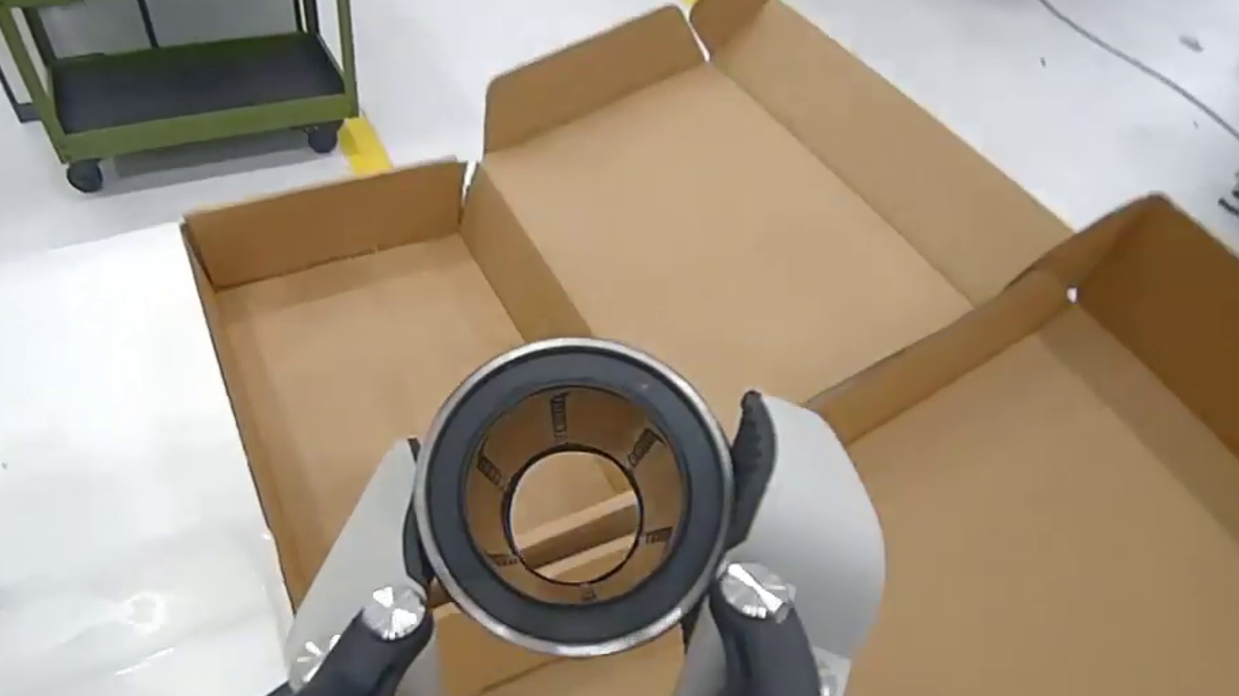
depth at the cardboard box @ [1150, 649] ... 9.4 in
width (the large bearing) ... 2.0 in
the large bearing depth from viewpoint ... 4.1 in
